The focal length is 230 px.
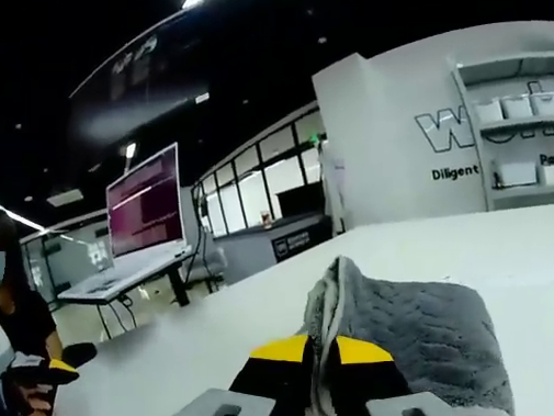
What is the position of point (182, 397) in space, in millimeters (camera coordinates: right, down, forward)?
(-119, 205, 181)

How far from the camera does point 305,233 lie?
2528 millimetres

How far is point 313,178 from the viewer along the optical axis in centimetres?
388.3

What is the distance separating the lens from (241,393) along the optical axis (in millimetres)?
57

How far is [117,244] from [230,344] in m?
0.505

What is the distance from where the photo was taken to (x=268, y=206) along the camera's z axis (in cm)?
482.1

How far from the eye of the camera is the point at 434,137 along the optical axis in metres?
1.979

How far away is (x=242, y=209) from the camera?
5.514 meters

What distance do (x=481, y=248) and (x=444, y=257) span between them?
95 mm

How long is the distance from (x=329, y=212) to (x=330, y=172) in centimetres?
44.5

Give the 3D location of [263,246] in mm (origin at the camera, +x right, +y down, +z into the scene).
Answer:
(-134, 378, 2285)

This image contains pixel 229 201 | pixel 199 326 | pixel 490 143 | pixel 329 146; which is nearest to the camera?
pixel 199 326

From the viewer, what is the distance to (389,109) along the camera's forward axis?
2274 mm

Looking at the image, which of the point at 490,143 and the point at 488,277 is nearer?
the point at 488,277

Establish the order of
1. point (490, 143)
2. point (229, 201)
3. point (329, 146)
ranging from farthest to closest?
point (229, 201) > point (329, 146) > point (490, 143)

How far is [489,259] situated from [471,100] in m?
2.400

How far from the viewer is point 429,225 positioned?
67.5 cm

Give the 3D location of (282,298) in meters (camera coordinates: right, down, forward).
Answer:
(0.007, 0.175, 0.430)

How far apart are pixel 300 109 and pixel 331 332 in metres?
4.047

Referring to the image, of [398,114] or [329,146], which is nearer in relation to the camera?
[398,114]

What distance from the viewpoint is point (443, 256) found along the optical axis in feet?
1.256

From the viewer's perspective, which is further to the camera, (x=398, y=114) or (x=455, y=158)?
(x=398, y=114)

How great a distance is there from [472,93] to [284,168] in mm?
3358
